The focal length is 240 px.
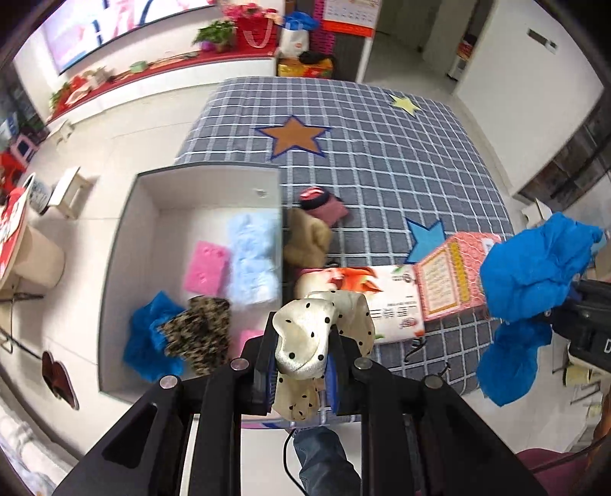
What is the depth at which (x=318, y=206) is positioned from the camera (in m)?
0.32

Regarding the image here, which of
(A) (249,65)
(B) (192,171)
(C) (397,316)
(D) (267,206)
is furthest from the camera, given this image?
(A) (249,65)

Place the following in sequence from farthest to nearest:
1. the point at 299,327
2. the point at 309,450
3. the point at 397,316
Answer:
the point at 309,450 > the point at 397,316 > the point at 299,327

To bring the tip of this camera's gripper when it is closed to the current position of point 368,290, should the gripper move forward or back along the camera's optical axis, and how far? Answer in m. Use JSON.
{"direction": "forward", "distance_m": 0.122}

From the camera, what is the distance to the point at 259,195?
326 millimetres

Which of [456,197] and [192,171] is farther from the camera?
[456,197]

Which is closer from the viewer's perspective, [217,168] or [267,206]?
[217,168]

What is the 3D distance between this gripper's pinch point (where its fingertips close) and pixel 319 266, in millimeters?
168

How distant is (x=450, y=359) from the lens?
281mm

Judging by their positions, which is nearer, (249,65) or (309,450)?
(309,450)

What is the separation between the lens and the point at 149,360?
219 mm

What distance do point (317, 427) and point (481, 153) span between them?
2122 millimetres

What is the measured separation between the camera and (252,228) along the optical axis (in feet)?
0.97

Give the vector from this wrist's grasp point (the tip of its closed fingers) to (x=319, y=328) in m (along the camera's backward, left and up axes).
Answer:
(0.034, -0.008, 0.006)

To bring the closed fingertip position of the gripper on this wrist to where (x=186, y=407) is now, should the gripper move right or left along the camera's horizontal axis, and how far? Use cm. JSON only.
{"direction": "left", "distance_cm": 4.0}

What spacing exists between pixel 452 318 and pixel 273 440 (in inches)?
29.10

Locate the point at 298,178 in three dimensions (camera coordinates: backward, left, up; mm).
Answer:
(-383, 2, 139)

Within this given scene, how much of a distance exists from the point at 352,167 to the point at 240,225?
0.24 metres

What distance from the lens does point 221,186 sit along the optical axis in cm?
30.3

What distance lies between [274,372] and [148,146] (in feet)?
5.18

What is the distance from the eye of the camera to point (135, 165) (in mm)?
1059

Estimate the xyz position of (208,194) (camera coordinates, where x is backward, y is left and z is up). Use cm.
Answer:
(-31.4, 13.3, 9.6)

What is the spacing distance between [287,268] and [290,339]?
0.20 metres

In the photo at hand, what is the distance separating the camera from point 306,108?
18.25 inches

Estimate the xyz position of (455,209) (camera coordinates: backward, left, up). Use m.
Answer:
(-0.387, -0.311, 0.102)

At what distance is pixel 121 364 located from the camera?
198 mm

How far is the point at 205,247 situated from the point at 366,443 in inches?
11.70
